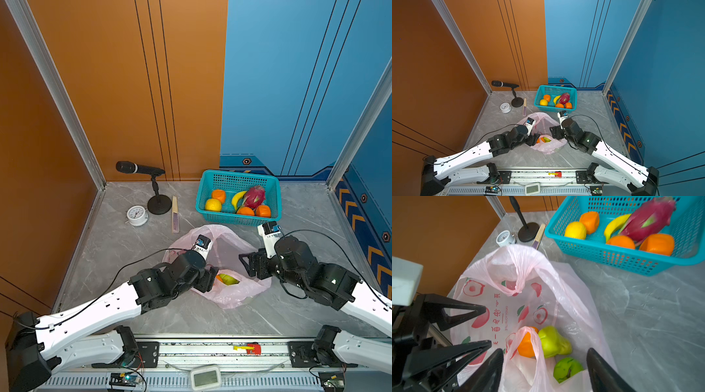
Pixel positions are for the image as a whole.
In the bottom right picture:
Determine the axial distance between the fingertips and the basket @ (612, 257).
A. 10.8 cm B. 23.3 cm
B. 23.3 cm
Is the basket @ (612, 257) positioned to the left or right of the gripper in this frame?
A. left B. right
B. right
